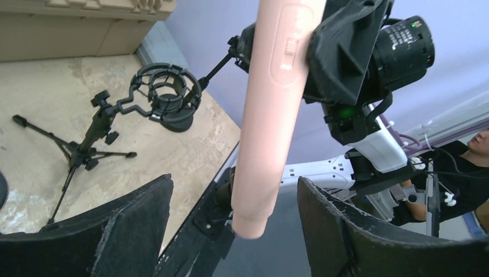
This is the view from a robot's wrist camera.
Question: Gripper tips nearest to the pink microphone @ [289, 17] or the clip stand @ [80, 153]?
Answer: pink microphone

